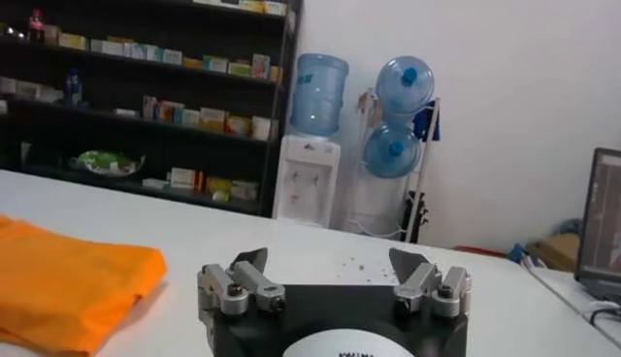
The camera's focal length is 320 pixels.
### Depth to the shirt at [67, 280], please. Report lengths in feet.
1.1 feet

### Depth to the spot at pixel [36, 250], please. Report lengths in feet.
1.2 feet

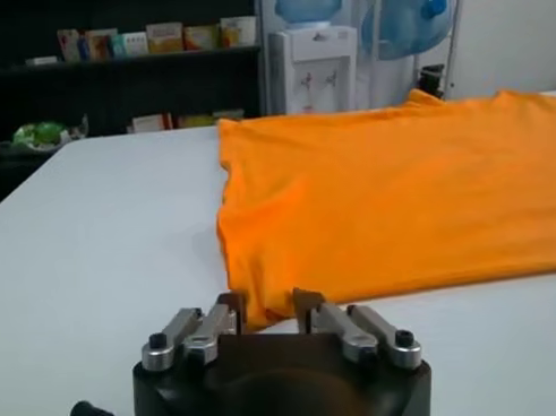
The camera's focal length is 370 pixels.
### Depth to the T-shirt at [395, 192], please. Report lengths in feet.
1.2 feet

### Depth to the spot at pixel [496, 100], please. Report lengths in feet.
2.0 feet

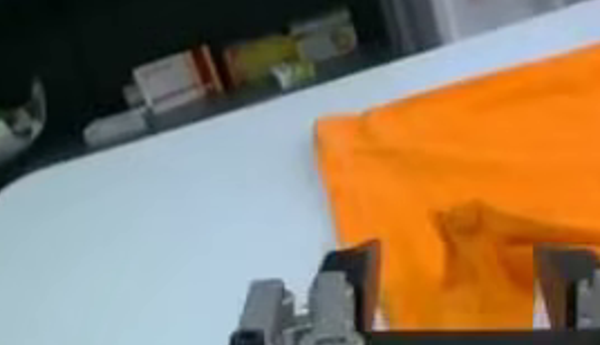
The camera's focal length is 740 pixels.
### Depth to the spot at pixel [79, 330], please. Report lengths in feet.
1.3 feet

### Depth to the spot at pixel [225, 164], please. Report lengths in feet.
1.7 feet

